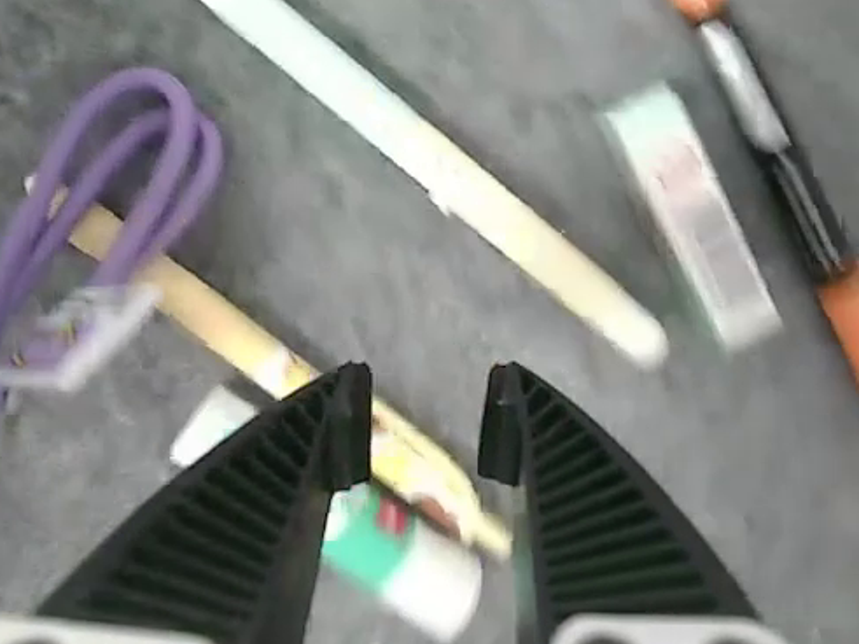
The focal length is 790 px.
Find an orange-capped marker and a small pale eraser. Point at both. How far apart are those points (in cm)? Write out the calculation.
Orange-capped marker: at (854, 300), depth ≈ 19.4 cm
Small pale eraser: at (653, 133), depth ≈ 18.0 cm
Gap in the image plane ≈ 6.6 cm
Depth gap = 19.4 - 18.0 = 1.4 cm
Straight-line distance = sqrt(gap in the image plane^2 + depth gap^2) = sqrt(6.6^2 + 1.4^2) = 6.7 cm
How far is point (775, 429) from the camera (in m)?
0.209
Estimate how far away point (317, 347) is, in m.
0.198
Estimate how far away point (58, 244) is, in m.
0.186
